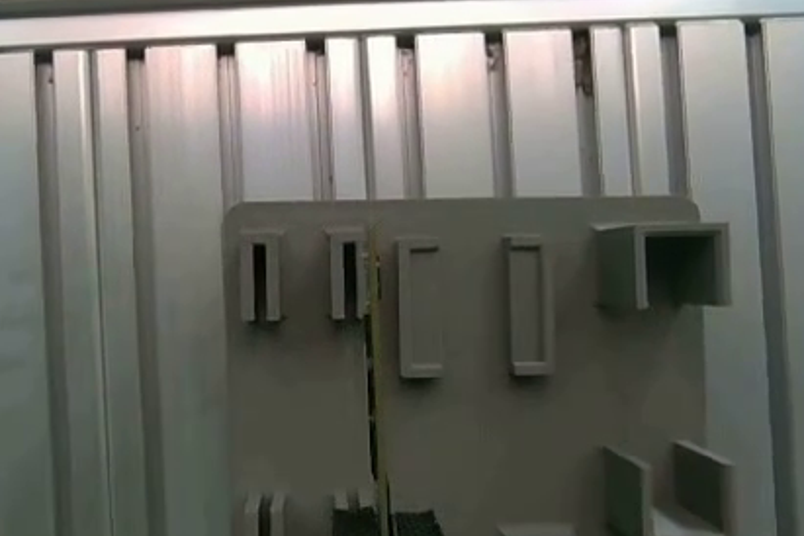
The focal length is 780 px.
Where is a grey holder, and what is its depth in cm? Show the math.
Position in the image: (695, 521)
Edges: (605, 501), (732, 493)
Size in the image = sqrt((732 - 605)^2 + (501 - 493)^2) = 127 px
True size ≈ 4.9 cm
Depth = focal length * true size / size in the image = 780 * 4.9 / 127 = 30.1 cm
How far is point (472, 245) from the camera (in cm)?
33.5
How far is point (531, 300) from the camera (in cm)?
32.7
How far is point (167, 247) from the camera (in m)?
0.34
